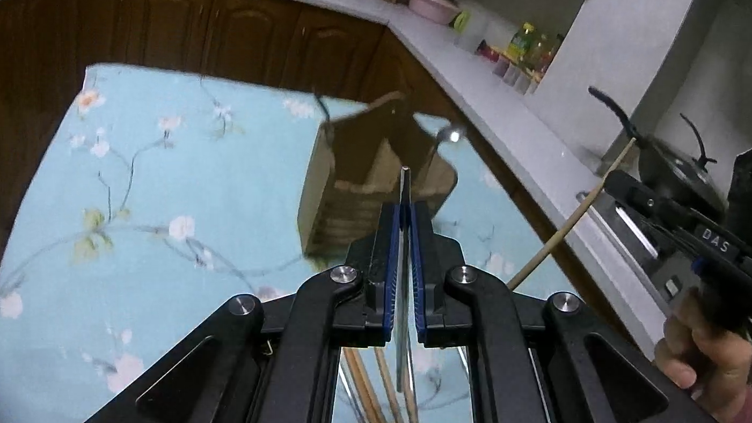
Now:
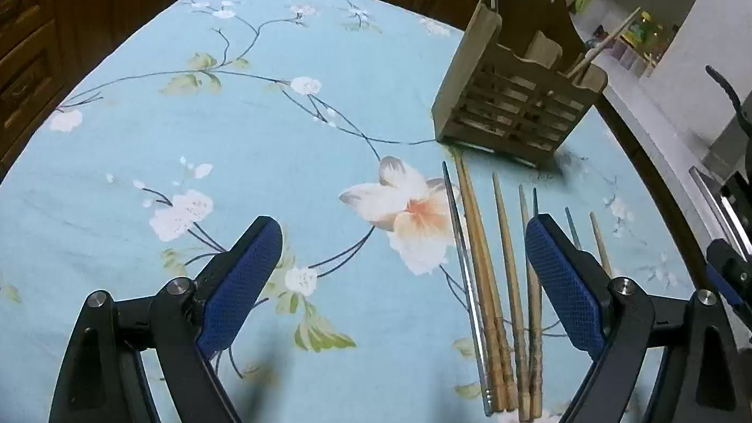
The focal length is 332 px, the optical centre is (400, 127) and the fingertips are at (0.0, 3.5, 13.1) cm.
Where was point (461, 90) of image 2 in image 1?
[314, 217]
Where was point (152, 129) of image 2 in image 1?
[76, 303]
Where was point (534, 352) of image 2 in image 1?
out of view
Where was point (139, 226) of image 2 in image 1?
[102, 390]
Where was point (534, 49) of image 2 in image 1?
[378, 165]
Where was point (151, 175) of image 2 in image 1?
[91, 347]
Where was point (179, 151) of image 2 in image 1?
[103, 321]
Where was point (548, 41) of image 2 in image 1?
[392, 156]
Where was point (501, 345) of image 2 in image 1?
out of view
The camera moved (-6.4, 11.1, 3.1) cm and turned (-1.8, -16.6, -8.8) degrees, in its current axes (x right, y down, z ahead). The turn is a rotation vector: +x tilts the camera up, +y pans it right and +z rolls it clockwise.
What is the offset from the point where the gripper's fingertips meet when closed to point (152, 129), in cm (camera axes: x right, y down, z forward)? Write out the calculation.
In image 1: (76, 303)
Lens distortion: too large to triangulate
Depth by eye ≈ 20.7 cm
Right of the camera ≈ -19.5 cm
Down from the camera ≈ 0.2 cm
Offset = (right, down, depth) - fingertips = (-19.5, 0.2, 20.7) - (0.0, 3.5, 13.1) = (-19.5, -3.3, 7.6) cm
Between the fingers? no
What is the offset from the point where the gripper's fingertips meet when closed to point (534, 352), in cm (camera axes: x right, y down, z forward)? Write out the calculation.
In image 1: out of view, so can't triangulate
Depth by eye ≈ 18.4 cm
Right of the camera ≈ 9.7 cm
Down from the camera ≈ 16.3 cm
Offset = (right, down, depth) - fingertips = (9.7, 16.3, 18.4) - (0.0, 3.5, 13.1) = (9.7, 12.8, 5.3) cm
Between the fingers? no
